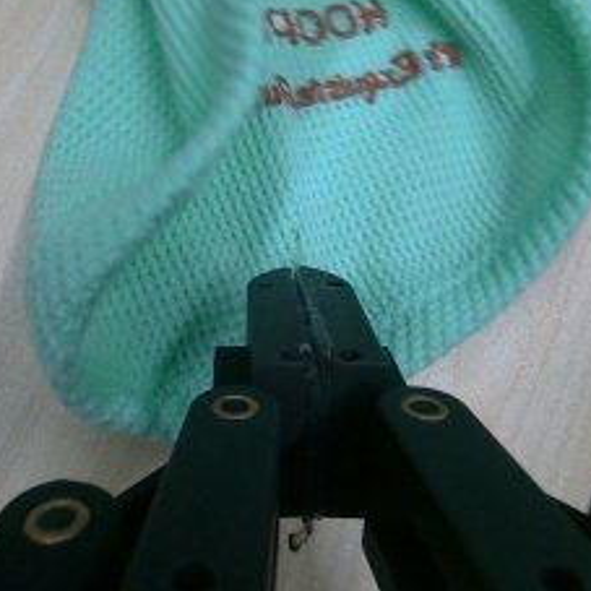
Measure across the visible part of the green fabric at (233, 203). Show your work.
Physical size ≈ 12.1 cm
Opposite edges: (37, 203), (589, 203)
Size in pixels = 589 - 37 = 552 px
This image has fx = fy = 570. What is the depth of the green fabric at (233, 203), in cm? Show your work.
Depth = focal length · physical size / size in pixels = 570 · 12.1 / 552 = 12.5 cm
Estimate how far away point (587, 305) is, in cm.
12.5
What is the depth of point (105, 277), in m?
0.092
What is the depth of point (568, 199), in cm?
12.6
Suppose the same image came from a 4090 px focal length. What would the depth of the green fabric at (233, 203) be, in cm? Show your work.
Depth = focal length · physical size / size in pixels = 4090 · 12.1 / 552 = 89.7 cm
